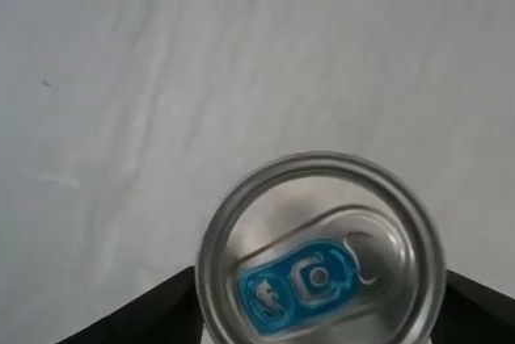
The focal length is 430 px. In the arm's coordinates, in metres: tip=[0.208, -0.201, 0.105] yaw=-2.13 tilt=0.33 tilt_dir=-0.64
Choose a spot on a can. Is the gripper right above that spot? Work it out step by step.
Can: at (317, 271)
Going straight down, the gripper lands at: (311, 282)
Offset right in the picture: about -0.001 m
Offset up in the picture: about 0.006 m
Picture right, in the arm's axes = (cos(yaw), sin(yaw)) = (cos(-2.13), sin(-2.13)) = (-0.531, -0.848)
Picture up, in the arm's axes = (-sin(yaw), cos(yaw)) = (0.848, -0.531)
Move = offset right * picture right + offset up * picture up = -0.001 * (-0.531, -0.848) + 0.006 * (0.848, -0.531) = (0.006, -0.002) m
New position = tip + move = (0.208, -0.201) + (0.006, -0.002) = (0.214, -0.203) m
Distance to move = sqrt(0.006^2 + (-0.002)^2) = 0.006 m
Lined up (within 0.02 m)? 0.006 < 0.02, so yes
